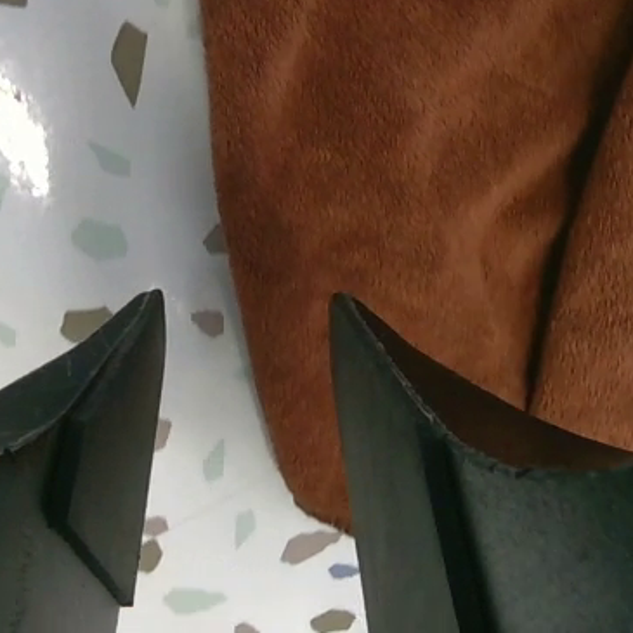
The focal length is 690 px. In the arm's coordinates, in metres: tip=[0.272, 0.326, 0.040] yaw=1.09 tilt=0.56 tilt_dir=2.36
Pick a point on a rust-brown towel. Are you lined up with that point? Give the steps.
Rust-brown towel: at (498, 25)
Where the gripper would land: (229, 267)
Gap right in the image ≈ 0.063 m
Gap up in the image ≈ 0.058 m
Image right, in the arm's axes = (cos(yaw), sin(yaw)) = (cos(1.09), sin(1.09)) = (0.462, 0.887)
Image up, in the arm's axes = (-sin(yaw), cos(yaw)) = (-0.887, 0.462)
Move = gap right × image right + gap up × image up = 0.063 × (0.462, 0.887) + 0.058 × (-0.887, 0.462) = (-0.022, 0.083) m
Goal = tip + move = (0.272, 0.326) + (-0.022, 0.083) = (0.250, 0.409) m
Distance to move = √((-0.022)² + 0.083²) = 0.086 m
Lined up (within 0.02 m)? 0.086 ≥ 0.02, so no
